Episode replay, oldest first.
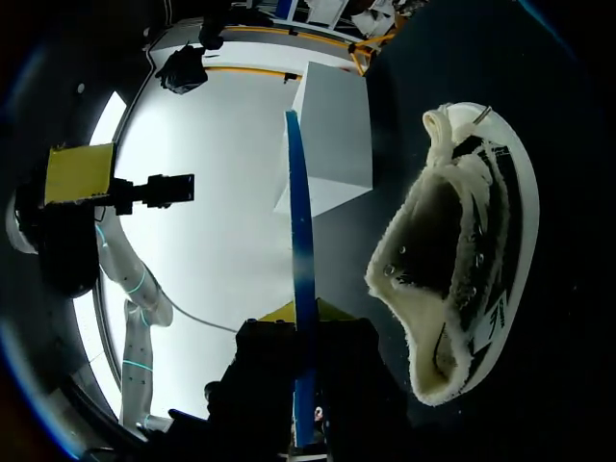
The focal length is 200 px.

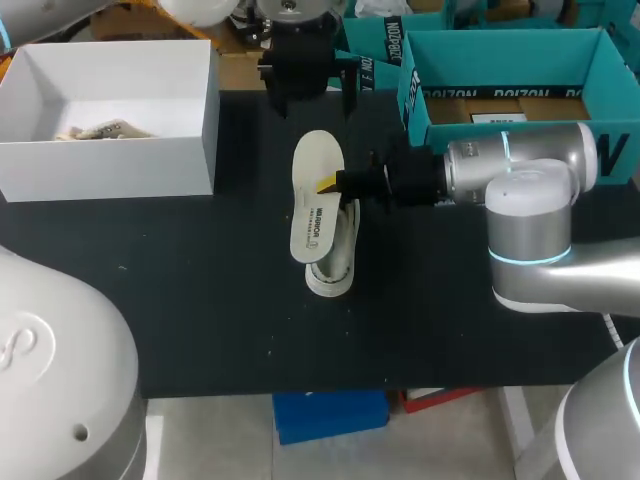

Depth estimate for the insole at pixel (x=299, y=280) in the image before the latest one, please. Seen from the camera, the insole at pixel (x=299, y=280) in the image before the latest one lies at a depth of 8.2 centimetres.
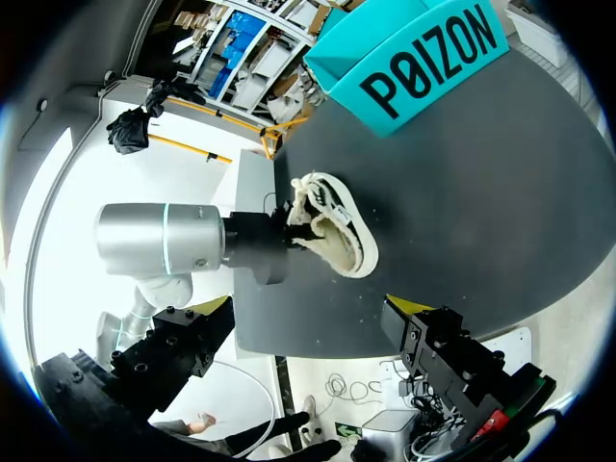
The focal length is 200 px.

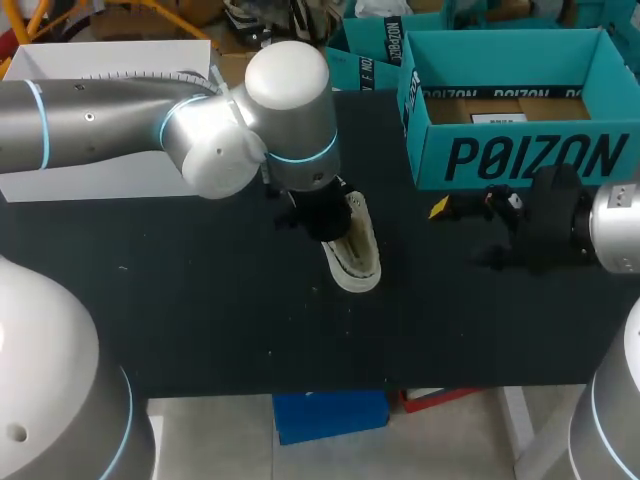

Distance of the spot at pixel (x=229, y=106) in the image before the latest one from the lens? From where the picture was taken, the spot at pixel (x=229, y=106) in the image before the latest one is about 198.0 centimetres away.
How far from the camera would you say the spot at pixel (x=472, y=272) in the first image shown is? In camera coordinates, the spot at pixel (x=472, y=272) in the first image shown has a depth of 7.3 centimetres.
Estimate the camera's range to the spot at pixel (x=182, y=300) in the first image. The z-distance from the camera to the spot at pixel (x=182, y=300) in the first image is 129.4 centimetres.
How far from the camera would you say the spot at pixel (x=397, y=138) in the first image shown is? Seen from the camera, the spot at pixel (x=397, y=138) in the first image shown lies at a depth of 27.1 centimetres.
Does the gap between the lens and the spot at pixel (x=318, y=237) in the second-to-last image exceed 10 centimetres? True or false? True.
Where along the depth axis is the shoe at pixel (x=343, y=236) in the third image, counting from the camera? By my estimate, the shoe at pixel (x=343, y=236) in the third image is 35.7 centimetres from the camera.
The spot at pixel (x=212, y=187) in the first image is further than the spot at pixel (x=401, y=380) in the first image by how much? Relative to the spot at pixel (x=401, y=380) in the first image, the spot at pixel (x=212, y=187) in the first image is further back by 122.4 centimetres.
